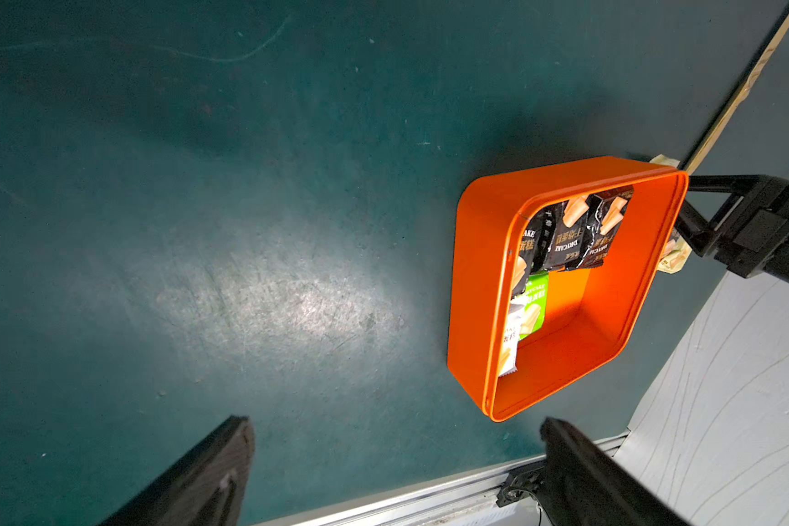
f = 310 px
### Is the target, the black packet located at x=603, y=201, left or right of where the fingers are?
right

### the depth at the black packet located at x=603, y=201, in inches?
9.4

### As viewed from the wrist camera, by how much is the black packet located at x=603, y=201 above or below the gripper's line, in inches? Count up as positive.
0.9

